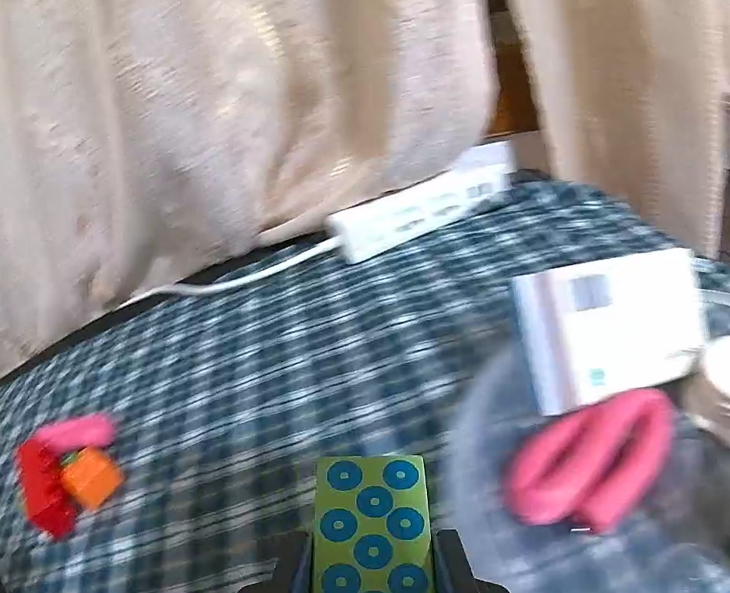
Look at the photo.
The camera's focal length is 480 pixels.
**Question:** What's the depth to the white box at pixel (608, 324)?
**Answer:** ~19.9 cm

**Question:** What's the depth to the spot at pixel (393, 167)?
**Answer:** ~41.2 cm

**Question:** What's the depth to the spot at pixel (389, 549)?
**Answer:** ~10.3 cm

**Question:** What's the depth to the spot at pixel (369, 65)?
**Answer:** ~40.4 cm

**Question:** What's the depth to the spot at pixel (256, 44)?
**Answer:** ~41.4 cm

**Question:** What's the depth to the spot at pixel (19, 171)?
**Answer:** ~42.8 cm

